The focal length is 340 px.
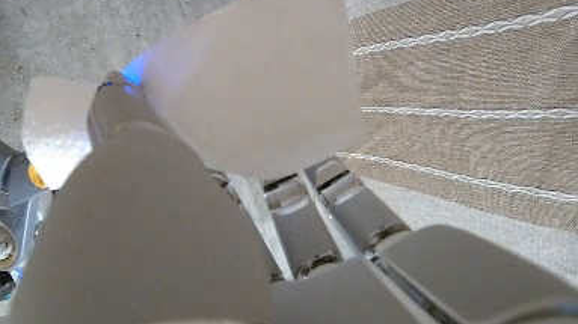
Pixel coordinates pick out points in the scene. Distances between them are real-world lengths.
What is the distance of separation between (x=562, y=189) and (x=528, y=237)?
9.7 cm

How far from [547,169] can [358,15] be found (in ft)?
1.12

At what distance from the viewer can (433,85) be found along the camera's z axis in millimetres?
584

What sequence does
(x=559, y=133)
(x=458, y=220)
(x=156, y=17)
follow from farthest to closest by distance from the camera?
(x=156, y=17)
(x=458, y=220)
(x=559, y=133)

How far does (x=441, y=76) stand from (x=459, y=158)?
0.13 metres

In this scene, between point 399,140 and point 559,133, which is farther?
point 399,140

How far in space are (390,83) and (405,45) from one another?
0.07 m

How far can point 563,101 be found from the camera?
470 millimetres

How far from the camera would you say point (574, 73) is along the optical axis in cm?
45.1

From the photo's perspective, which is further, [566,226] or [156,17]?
[156,17]

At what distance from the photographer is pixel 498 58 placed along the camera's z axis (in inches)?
19.69

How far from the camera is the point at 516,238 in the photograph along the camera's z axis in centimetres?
59.3

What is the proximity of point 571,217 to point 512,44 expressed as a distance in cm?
22.5

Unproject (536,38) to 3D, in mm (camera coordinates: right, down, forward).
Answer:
(272, -125, 463)

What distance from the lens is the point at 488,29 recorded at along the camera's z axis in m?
0.49

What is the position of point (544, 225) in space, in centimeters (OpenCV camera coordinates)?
(34.9, 8.7, 55.2)

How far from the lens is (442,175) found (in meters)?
0.65

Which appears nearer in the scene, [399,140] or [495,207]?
[495,207]

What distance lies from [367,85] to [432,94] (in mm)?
127

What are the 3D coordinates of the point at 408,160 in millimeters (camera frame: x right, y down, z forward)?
(214, 1, 694)

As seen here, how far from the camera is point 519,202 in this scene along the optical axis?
56.4 centimetres

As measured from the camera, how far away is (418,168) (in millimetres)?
684

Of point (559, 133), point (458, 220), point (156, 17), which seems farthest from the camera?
point (156, 17)
